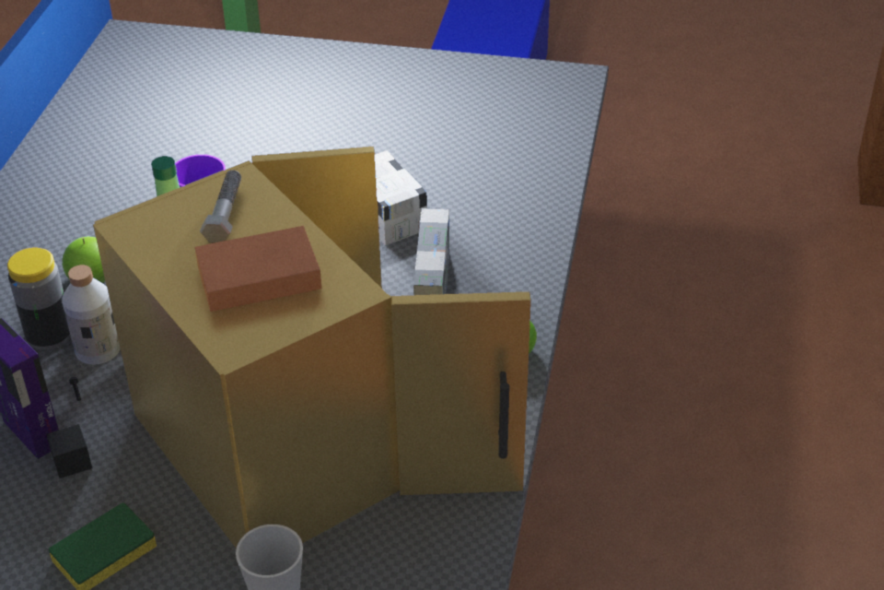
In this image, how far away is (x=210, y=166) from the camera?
2.145m

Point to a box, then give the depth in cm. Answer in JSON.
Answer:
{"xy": [258, 268], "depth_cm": 154.7}

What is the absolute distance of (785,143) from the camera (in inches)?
136.20

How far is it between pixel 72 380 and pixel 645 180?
1792 mm

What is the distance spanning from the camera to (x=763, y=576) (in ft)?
8.126

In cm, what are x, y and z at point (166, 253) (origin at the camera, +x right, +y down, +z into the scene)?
(-31.6, -4.8, 161.5)

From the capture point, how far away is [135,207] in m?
1.679

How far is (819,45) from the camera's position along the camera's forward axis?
3798mm

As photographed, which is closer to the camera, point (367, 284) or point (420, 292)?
point (367, 284)

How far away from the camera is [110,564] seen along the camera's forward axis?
5.435 ft

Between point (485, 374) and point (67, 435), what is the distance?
1.821ft

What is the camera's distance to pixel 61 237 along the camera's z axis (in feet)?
7.062

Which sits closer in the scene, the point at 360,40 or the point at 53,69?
the point at 53,69

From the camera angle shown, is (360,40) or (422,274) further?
(360,40)

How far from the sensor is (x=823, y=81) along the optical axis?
3665 mm

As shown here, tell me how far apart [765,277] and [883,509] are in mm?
662

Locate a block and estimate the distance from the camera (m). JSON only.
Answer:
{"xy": [69, 451], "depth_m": 1.764}

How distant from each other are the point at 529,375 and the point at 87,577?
639mm

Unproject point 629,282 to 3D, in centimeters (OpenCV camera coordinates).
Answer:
(40.9, -2.7, 307.4)
